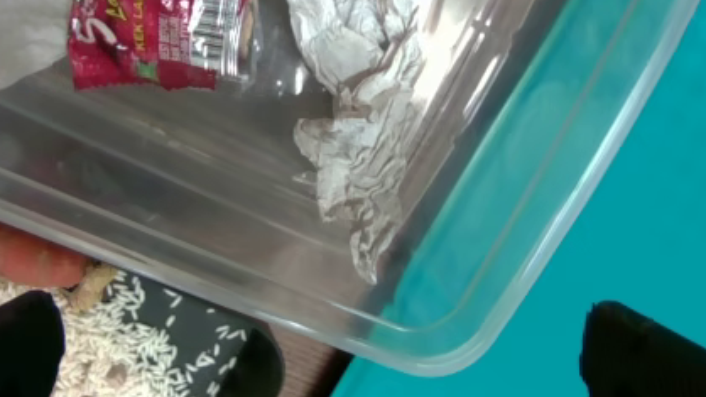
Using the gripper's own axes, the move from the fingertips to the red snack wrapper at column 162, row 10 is 59 millimetres to the left, 22 millimetres up and 129 millimetres forward.
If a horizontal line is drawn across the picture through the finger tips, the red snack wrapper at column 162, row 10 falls above it.
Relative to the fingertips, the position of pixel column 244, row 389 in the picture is lower.
